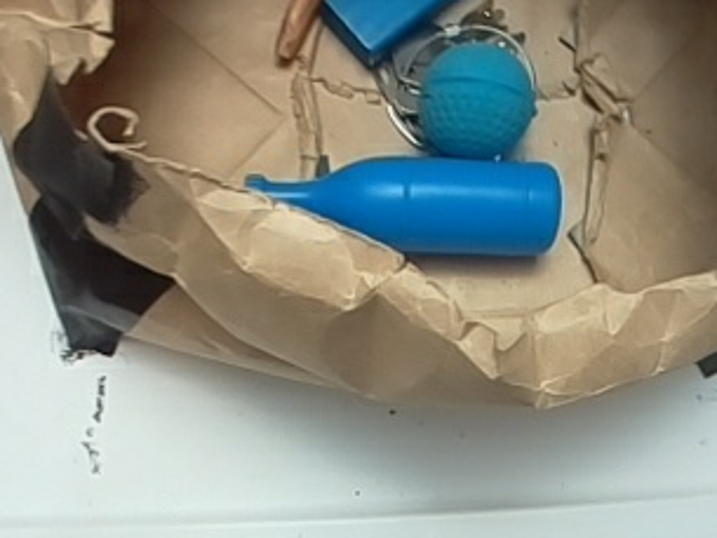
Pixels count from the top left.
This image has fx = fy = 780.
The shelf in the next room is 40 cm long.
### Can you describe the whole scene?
An open brown container with crumpled edges sits on a white surface and holds several objects, most of them blue. A smooth bottle-shaped object lies on its side near a textured ball, with some metal rings and part of a flat blue item close by. There are black patches on the left side of the container and some dark marks on the white surface.

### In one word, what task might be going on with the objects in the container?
Sorting

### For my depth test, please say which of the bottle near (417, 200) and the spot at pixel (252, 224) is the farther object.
the bottle near (417, 200)

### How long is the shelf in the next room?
40 cm

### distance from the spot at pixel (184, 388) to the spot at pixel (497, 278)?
~123 mm

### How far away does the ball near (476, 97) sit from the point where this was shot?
~277 mm

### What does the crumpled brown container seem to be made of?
It seems to be made of brown paper.

